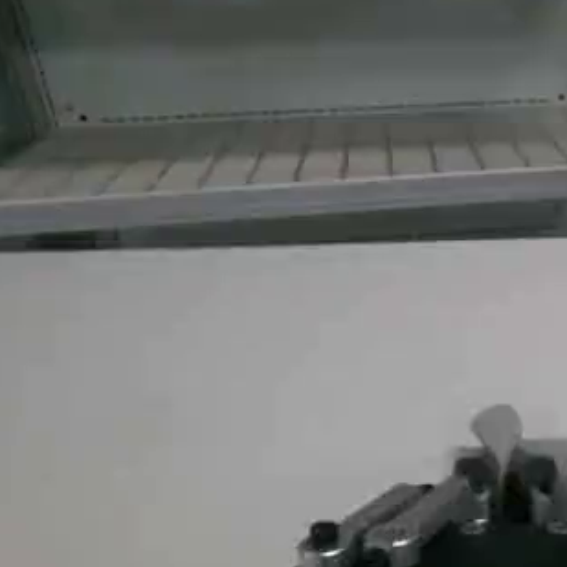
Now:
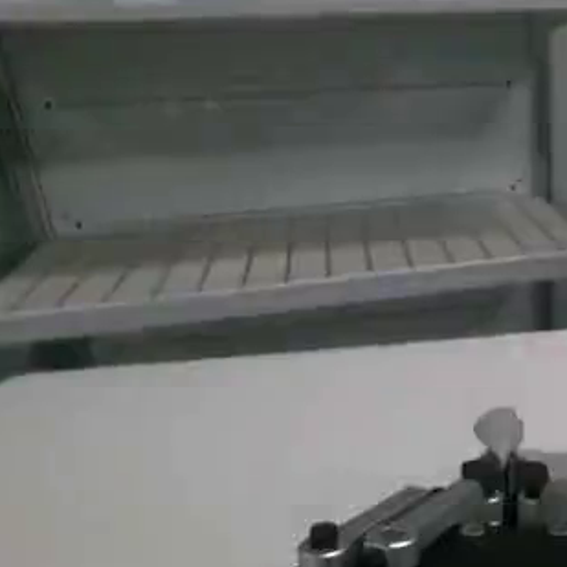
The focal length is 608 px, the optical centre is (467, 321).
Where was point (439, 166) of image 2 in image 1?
[480, 68]
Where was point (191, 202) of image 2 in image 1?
[205, 98]
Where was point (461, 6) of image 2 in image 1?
out of view
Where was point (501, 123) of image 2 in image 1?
[554, 20]
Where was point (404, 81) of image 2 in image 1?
out of view
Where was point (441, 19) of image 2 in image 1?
out of view
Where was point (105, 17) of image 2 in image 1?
out of view
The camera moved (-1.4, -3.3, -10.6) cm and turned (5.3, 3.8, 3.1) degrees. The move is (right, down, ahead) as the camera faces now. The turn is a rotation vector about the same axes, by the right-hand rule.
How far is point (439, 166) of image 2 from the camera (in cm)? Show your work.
Match in image 1: (480, 68)
Lens distortion: small
With the camera's turn undone = (480, 68) rotated by (-5.3, -3.8, -3.1) degrees = (428, 132)
Shift in y = 132 - 166 = -34 px
Pixels from centre = 132 - 321 = -189 px
Depth = (focal length * move down - pixels from centre * move ahead) / shift = (608 * (-3.3) - (-189) * (-10.6)) / (-34) = (-2006.4 - 2003.4) / (-34) = -4009.8 / (-34) = 117.9 cm
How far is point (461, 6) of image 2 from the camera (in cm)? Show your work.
Match in image 1: out of view, so can't triangulate
Estimated depth ≈ 75.7 cm
